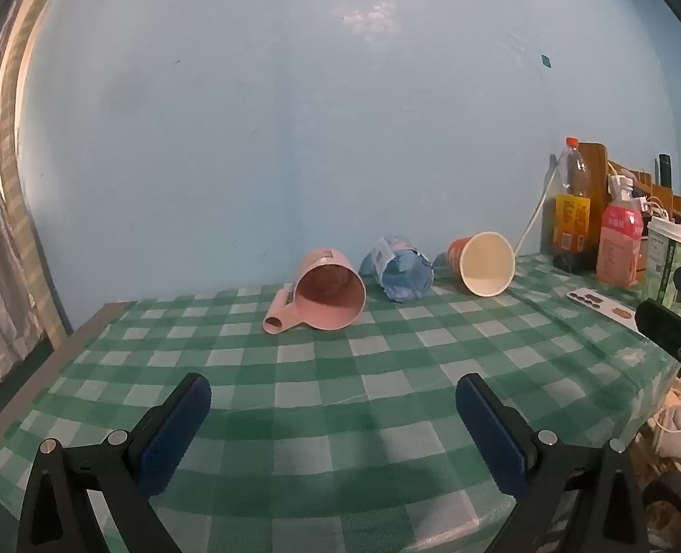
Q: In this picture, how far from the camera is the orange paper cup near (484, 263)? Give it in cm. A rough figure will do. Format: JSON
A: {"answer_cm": 39}
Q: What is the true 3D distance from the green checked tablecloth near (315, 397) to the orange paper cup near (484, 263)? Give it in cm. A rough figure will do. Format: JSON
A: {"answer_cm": 31}
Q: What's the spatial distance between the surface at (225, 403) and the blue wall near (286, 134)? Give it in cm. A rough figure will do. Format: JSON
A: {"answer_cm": 37}
